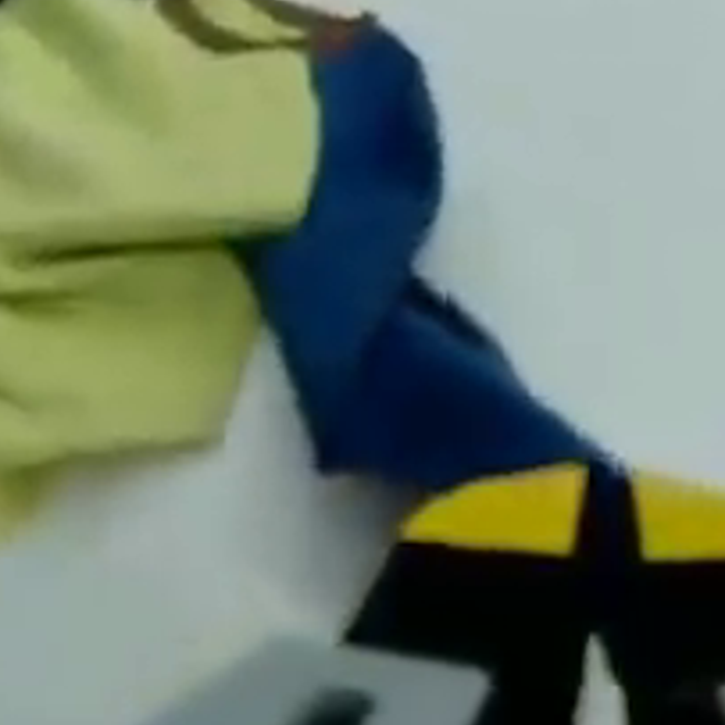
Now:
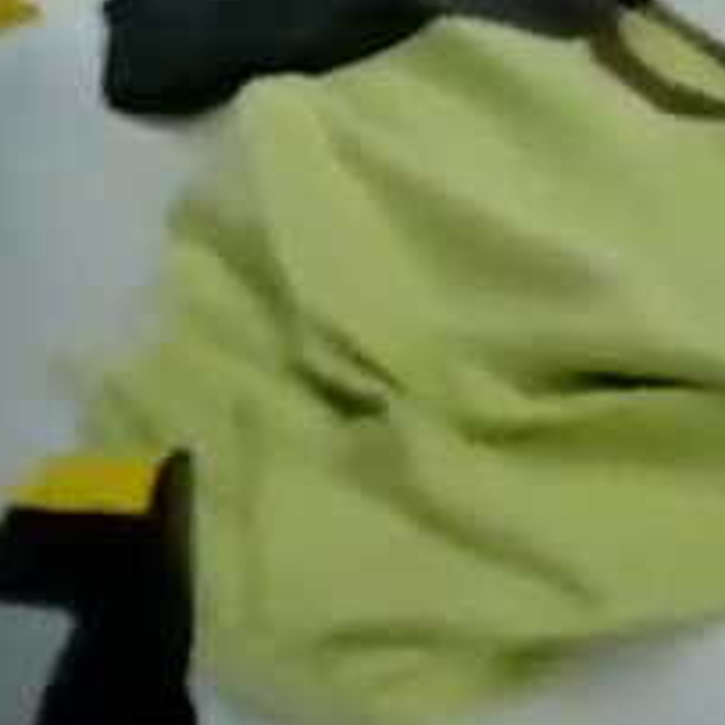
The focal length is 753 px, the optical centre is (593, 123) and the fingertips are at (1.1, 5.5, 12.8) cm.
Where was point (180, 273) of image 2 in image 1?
out of view
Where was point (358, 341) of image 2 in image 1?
out of view
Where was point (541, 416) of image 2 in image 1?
[33, 282]
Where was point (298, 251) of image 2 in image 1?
out of view
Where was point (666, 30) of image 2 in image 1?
out of view
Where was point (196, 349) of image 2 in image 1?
out of view
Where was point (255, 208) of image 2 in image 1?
out of view
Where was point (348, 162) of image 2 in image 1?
out of view
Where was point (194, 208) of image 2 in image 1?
out of view
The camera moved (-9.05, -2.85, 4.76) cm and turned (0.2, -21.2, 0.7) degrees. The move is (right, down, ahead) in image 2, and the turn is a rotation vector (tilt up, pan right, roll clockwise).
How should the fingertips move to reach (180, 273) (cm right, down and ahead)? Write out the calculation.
In image 1: out of view, so can't triangulate
Depth ≈ 26.7 cm
Right of the camera ≈ -16.6 cm
Down from the camera ≈ 6.0 cm
Offset = (right, down, depth) − fingertips = (-16.6, 6.0, 26.7) − (1.1, 5.5, 12.8) = (-17.7, 0.5, 13.9) cm
If I closed now, would that point be between the fingertips? no
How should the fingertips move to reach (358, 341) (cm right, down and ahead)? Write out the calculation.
In image 1: out of view, so can't triangulate
Depth ≈ 22.8 cm
Right of the camera ≈ -7.6 cm
Down from the camera ≈ 7.0 cm
Offset = (right, down, depth) − fingertips = (-7.6, 7.0, 22.8) − (1.1, 5.5, 12.8) = (-8.7, 1.5, 10.0) cm
If I closed now, would that point be between the fingertips? no
